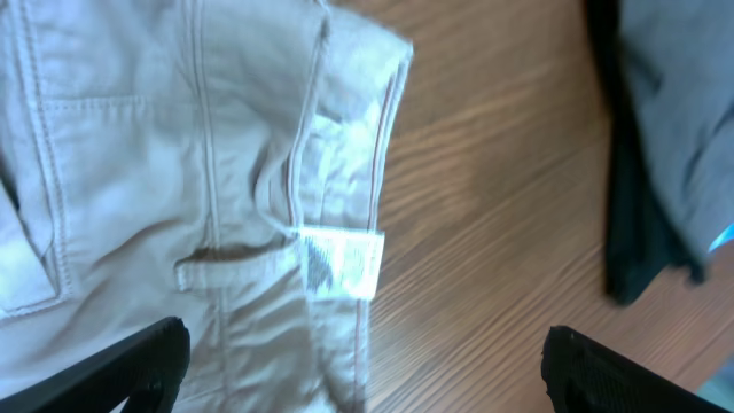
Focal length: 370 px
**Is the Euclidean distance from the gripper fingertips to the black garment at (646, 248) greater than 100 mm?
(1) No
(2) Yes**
2

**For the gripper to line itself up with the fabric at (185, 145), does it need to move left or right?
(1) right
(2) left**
2

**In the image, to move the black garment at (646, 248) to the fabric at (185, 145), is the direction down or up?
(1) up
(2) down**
1

